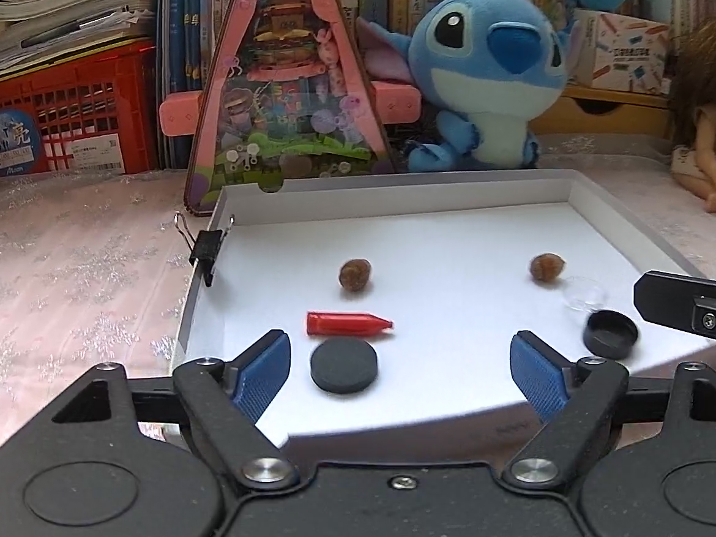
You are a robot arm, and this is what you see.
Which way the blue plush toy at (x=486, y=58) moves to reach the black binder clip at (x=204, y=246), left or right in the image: left.
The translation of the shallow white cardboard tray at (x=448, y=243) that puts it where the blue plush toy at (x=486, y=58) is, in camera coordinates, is 0.034 m to the right, 0.147 m up and 0.019 m forward.
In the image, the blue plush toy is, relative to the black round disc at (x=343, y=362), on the right.
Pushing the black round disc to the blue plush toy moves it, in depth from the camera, farther
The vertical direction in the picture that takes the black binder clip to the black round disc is down.
